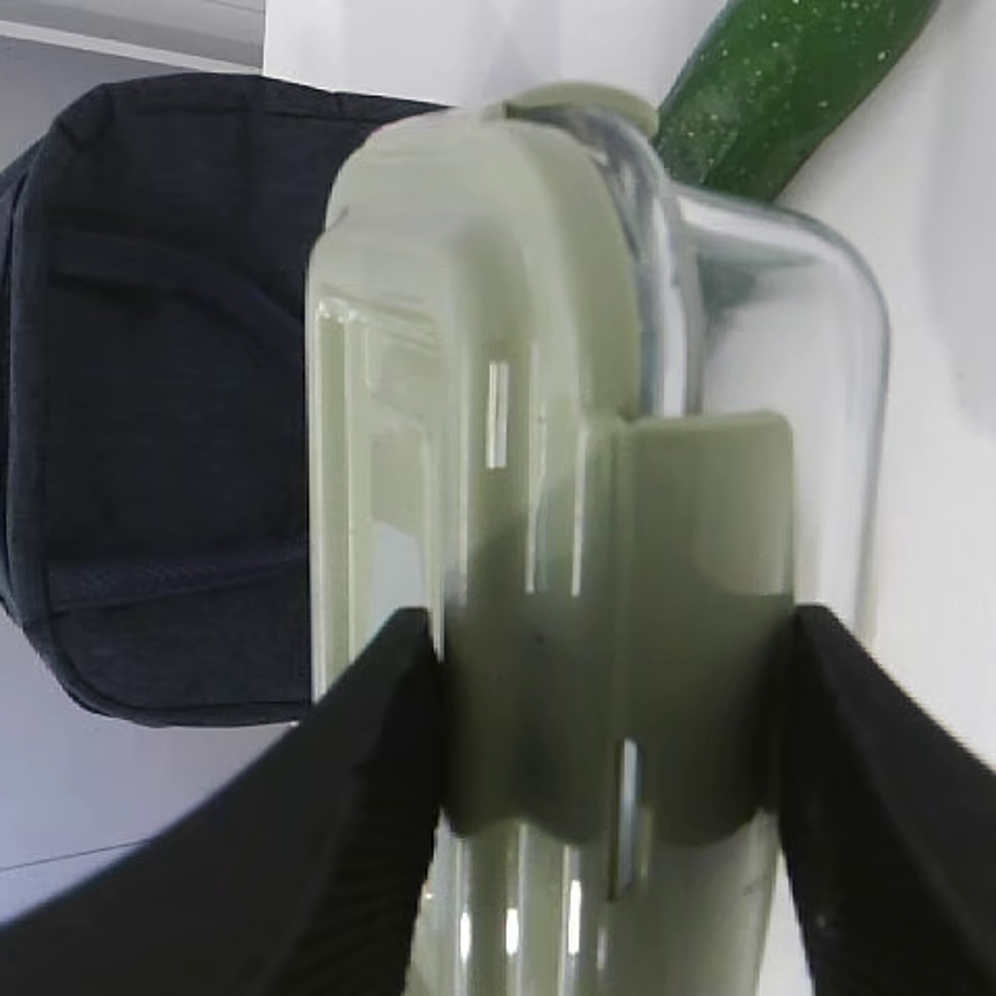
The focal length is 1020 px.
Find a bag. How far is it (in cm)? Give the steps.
Location: (137, 258)
Edges: (90, 707), (221, 75)
Size in the image = sqrt((221 - 90)^2 + (707 - 75)^2) = 645 px
Actual size: about 22.4 cm
Depth = focal length * actual size / size in the image = 1020 * 22.4 / 645 = 35.4 cm
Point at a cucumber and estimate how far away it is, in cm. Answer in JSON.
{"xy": [777, 71], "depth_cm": 25.9}
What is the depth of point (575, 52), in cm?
39.9
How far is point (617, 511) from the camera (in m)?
0.090
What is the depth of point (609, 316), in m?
0.092
